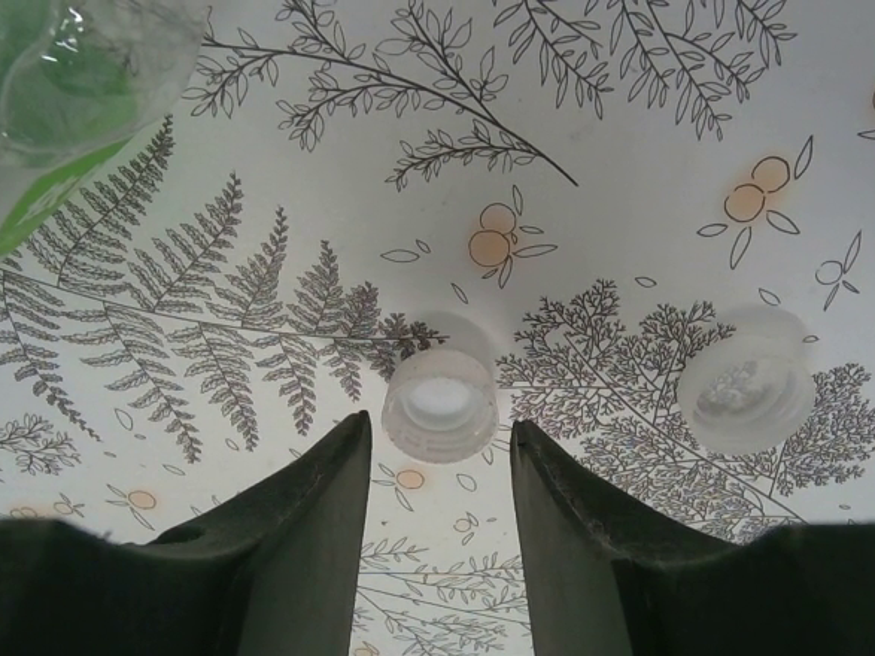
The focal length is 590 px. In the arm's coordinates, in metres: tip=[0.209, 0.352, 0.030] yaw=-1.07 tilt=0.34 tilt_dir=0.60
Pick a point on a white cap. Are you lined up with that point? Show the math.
White cap: pixel (438, 416)
Where the gripper would land: (443, 395)
Error right in the image: about -0.001 m
Error up in the image: about -0.008 m
Image right, in the arm's axes = (cos(yaw), sin(yaw)) = (cos(-1.07), sin(-1.07)) = (0.480, -0.877)
Image up, in the arm's axes = (-sin(yaw), cos(yaw)) = (0.877, 0.480)
Move = error right * image right + error up * image up = -0.001 * (0.480, -0.877) + (-0.008) * (0.877, 0.480) = (-0.007, -0.003) m
New position = tip + move = (0.209, 0.352) + (-0.007, -0.003) = (0.202, 0.349) m
Length of the move = sqrt((-0.007)^2 + (-0.003)^2) = 0.008 m
Lined up (within 0.02 m)? 0.008 < 0.02, so yes
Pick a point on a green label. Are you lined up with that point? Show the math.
Green label: pixel (48, 193)
Where the gripper would land: (443, 395)
Error right in the image: about -0.069 m
Error up in the image: about 0.064 m
Image right, in the arm's axes = (cos(yaw), sin(yaw)) = (cos(-1.07), sin(-1.07)) = (0.480, -0.877)
Image up, in the arm's axes = (-sin(yaw), cos(yaw)) = (0.877, 0.480)
Move = error right * image right + error up * image up = -0.069 * (0.480, -0.877) + 0.064 * (0.877, 0.480) = (0.023, 0.091) m
New position = tip + move = (0.209, 0.352) + (0.023, 0.091) = (0.232, 0.443) m
Length of the move = sqrt(0.023^2 + 0.091^2) = 0.094 m
Lined up (within 0.02 m)? 0.094 >= 0.02, so no
